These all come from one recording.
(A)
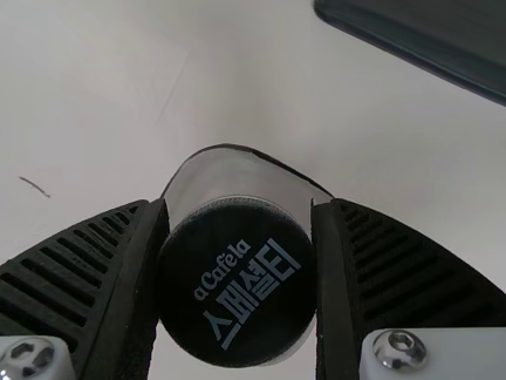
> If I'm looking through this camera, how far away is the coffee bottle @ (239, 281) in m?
0.102
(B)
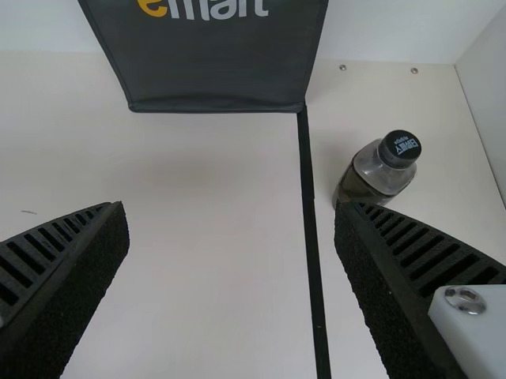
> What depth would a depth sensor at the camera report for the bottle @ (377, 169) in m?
0.342
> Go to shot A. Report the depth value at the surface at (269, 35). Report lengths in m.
0.311
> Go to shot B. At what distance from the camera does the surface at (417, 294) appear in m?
0.069
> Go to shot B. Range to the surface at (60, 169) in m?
0.475
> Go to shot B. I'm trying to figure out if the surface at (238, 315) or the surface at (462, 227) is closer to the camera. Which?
surface at (238, 315)
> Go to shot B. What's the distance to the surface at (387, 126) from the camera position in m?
0.535
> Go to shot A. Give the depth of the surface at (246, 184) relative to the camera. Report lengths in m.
0.120
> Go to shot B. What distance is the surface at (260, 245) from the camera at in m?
0.437
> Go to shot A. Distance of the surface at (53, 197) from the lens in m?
0.301
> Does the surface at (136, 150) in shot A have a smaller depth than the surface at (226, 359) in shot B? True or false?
True.
